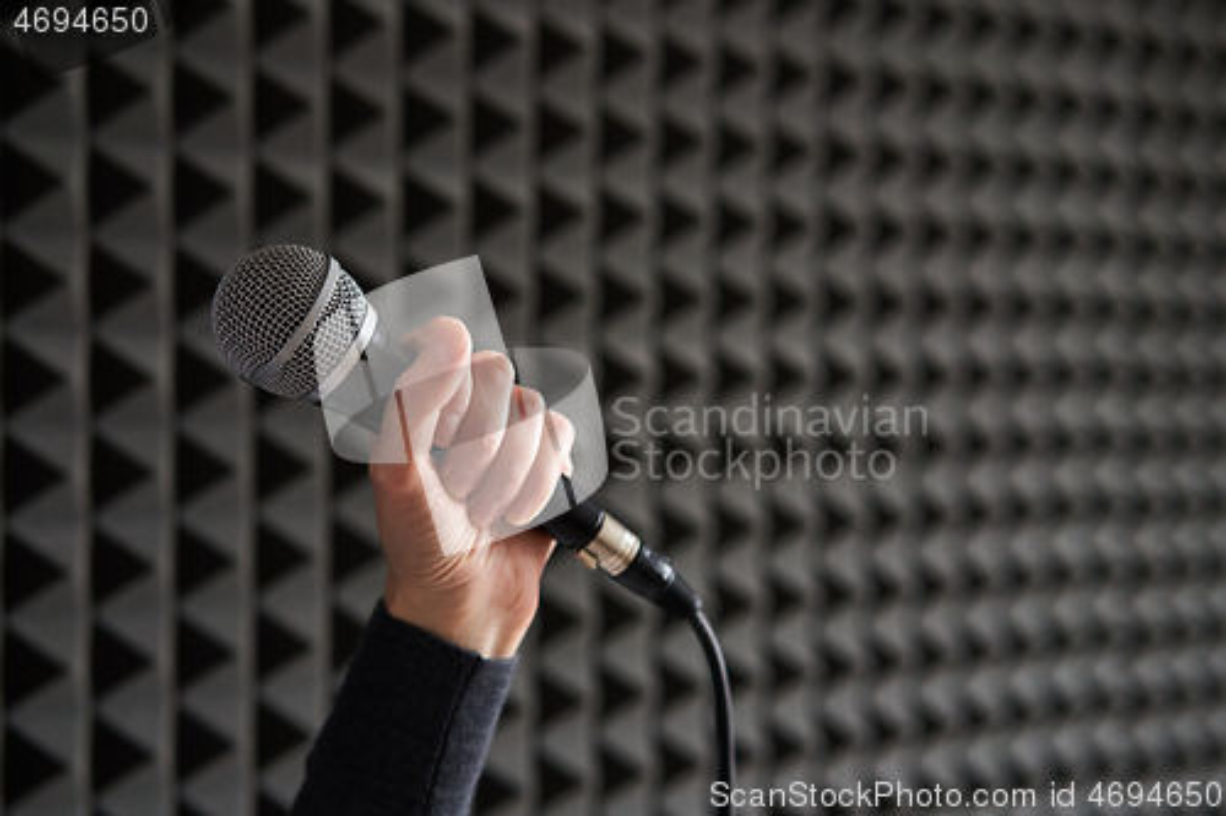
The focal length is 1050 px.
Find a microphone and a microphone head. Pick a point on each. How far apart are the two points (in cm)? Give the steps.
Microphone: pixel (342, 368), depth ~ 33.5 cm
Microphone head: pixel (288, 319), depth ~ 33.6 cm
Gap in the image plane ~ 2.3 cm
Depth gap = 33.6 - 33.5 = 0.1 cm
Total distance = sqrt(gap in the image plane**2 + depth gap**2) = sqrt(2.3**2 + 0.1**2) = 2.3 cm
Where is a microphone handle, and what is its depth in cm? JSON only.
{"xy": [567, 525], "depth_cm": 37.2}
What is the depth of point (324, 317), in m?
0.334
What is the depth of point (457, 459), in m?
0.357
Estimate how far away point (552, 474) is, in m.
0.361
